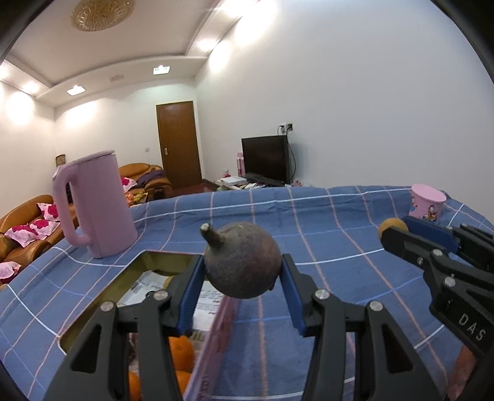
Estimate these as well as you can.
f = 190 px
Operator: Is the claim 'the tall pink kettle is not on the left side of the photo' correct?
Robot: no
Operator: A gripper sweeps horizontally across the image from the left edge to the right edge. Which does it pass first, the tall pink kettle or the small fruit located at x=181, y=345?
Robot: the tall pink kettle
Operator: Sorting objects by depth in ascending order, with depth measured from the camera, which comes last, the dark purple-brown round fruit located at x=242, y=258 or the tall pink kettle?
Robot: the tall pink kettle
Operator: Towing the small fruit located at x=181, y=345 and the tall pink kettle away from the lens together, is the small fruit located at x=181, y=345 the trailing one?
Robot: yes
